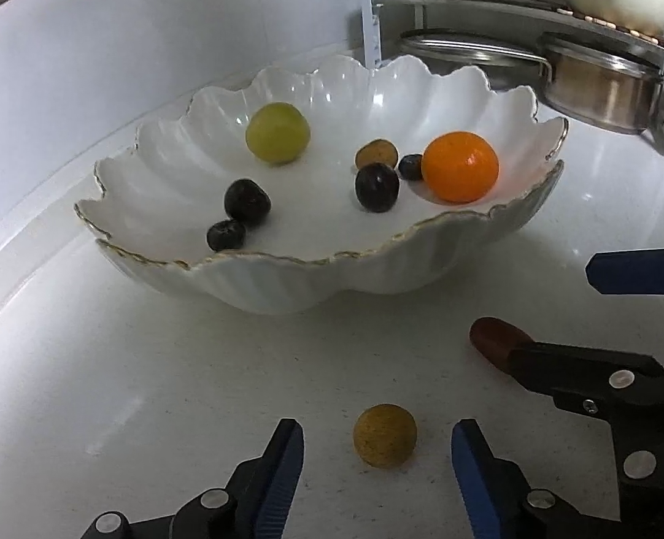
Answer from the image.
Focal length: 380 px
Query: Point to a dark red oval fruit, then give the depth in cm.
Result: x=494, y=338, 14.0 cm
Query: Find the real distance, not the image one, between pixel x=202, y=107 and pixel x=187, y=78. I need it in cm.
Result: 9.9 cm
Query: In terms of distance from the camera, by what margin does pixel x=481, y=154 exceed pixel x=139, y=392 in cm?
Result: 3.3 cm
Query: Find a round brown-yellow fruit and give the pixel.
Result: x=384, y=436
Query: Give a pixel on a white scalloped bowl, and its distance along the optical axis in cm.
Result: x=234, y=282, 11.7 cm
